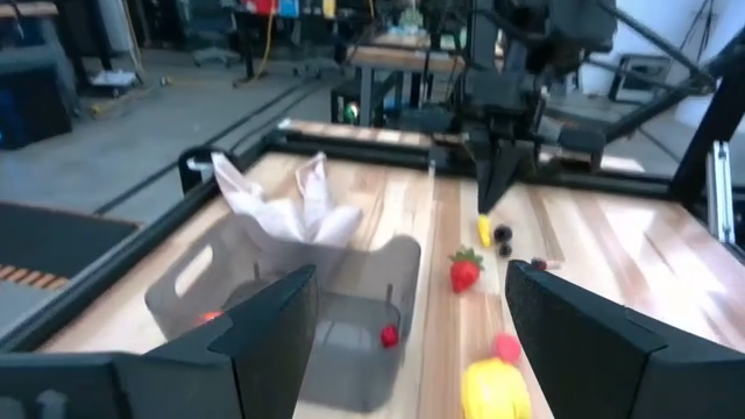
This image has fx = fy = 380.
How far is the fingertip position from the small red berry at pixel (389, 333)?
238 millimeters.
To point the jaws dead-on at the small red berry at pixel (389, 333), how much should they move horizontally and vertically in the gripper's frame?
Right by 1 millimeter and down by 157 millimeters.
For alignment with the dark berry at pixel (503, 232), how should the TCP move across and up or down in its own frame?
Go 154 millimeters to the right and 135 millimeters down.
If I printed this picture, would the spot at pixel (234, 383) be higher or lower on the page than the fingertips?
The spot at pixel (234, 383) is lower in the picture.
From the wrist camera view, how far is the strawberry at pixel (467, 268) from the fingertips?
313 millimeters.
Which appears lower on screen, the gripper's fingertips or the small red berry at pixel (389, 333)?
In the picture, the small red berry at pixel (389, 333) appears lower than the gripper's fingertips.
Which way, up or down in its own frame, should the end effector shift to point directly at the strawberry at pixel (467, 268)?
It's down.
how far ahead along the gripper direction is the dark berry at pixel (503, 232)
357 millimeters.
